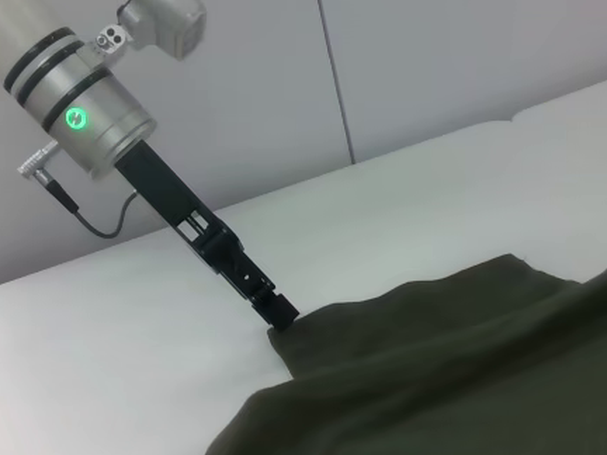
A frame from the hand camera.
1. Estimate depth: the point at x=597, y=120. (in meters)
0.830 m.
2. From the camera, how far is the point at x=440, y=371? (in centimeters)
49.4 cm.
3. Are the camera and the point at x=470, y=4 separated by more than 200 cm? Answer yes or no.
No.
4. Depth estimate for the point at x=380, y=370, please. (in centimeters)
49.6 cm.
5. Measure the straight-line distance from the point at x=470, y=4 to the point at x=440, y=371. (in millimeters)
506 mm.
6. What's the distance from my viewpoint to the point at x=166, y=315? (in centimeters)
66.5 cm.
